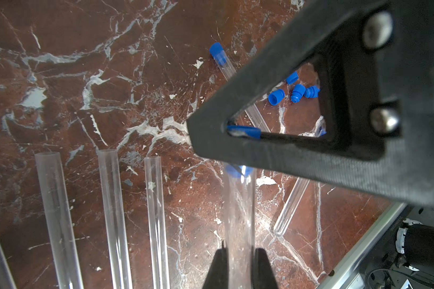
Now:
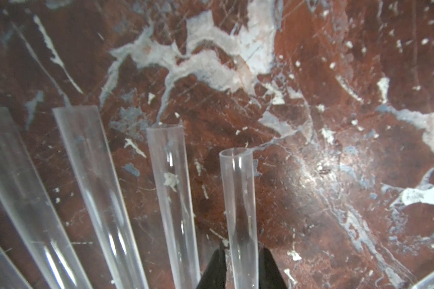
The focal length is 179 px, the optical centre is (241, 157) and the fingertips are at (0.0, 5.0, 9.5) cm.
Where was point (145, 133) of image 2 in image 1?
[139, 162]
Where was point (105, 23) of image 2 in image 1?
[126, 118]
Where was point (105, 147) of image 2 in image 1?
[117, 171]
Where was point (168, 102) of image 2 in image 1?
[152, 148]
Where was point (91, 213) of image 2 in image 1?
[105, 214]
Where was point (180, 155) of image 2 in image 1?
[158, 171]
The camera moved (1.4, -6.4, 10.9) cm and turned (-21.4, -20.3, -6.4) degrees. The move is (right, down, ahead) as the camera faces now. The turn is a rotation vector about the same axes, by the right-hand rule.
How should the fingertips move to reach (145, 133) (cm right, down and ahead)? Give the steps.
Same point in image 1: (139, 162)
Lens distortion: small
Corrected for the turn = (139, 162) rotated by (21.4, 20.3, 6.4) degrees = (212, 88)
Parallax in x = 212 − 145 = 67 px
Pixels from centre = 212 − 241 = -29 px
Depth = (focal length × move right − pixels from centre × move ahead) / parallax = (179 × 1.4 − (-29) × 10.9) / 67 = (250.6 − (-316.1)) / 67 = 566.7 / 67 = 8.5 cm
Right of the camera = (x − centre x) × depth / focal length = (145 − 241) × 8.5 / 179 = -4.6 cm
Down from the camera = (y − centre y) × depth / focal length = (133 − 157) × 8.5 / 179 = -1.1 cm
Offset = (right, down, depth) − fingertips = (-4.6, -1.1, 8.5) − (0.0, 5.0, 9.5) = (-4.6, -6.1, -1.0) cm
Would the fingertips close on that exact spot? no
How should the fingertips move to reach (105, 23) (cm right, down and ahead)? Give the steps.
Same point in image 1: (126, 118)
Lens distortion: small
Corrected for the turn = (126, 118) rotated by (21.4, 20.3, 6.4) degrees = (199, 40)
Parallax in x = 199 − 105 = 94 px
Pixels from centre = 199 − 241 = -42 px
Depth = (focal length × move right − pixels from centre × move ahead) / parallax = (179 × 1.4 − (-42) × 10.9) / 94 = (250.6 − (-457.8)) / 94 = 708.4 / 94 = 7.5 cm
Right of the camera ≈ -5.8 cm
Down from the camera ≈ -5.4 cm
Offset = (right, down, depth) − fingertips = (-5.8, -5.4, 7.5) − (0.0, 5.0, 9.5) = (-5.8, -10.4, -2.0) cm
Would the fingertips close on that exact spot? no
